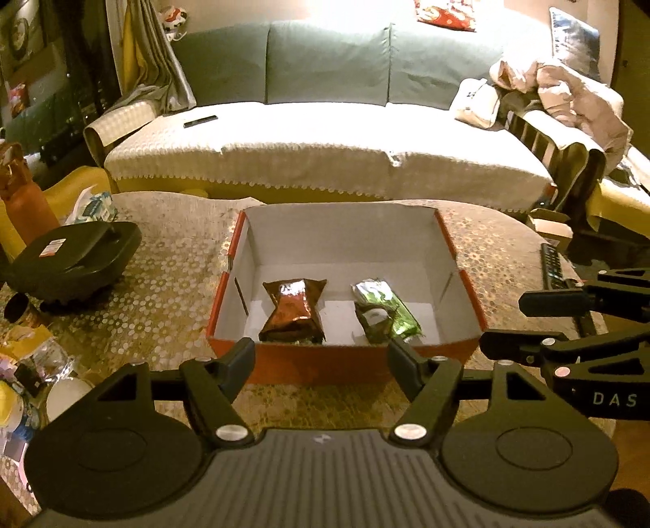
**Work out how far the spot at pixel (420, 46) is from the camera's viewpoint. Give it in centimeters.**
Approximately 112.1 centimeters.

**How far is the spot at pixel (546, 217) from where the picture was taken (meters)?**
That's 0.884 meters.

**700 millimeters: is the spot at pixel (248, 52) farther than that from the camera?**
yes

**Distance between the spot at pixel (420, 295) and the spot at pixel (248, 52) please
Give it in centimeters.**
About 151.2 centimeters, straight-line.

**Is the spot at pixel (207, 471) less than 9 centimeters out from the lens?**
yes

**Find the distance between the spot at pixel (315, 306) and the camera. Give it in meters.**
Its depth is about 0.379 meters.

